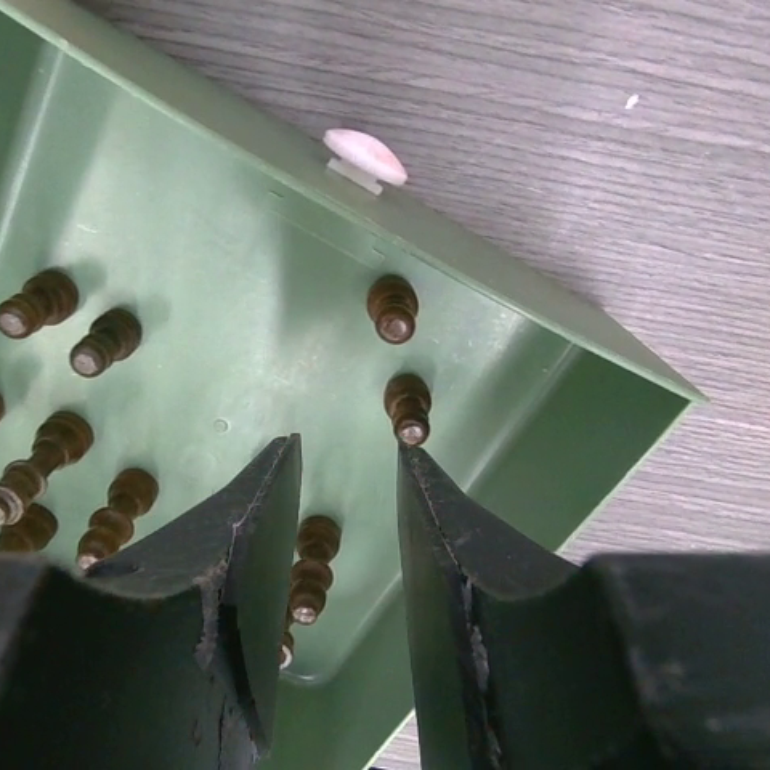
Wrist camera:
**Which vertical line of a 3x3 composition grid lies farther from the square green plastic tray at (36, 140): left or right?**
right

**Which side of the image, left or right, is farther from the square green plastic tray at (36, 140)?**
right

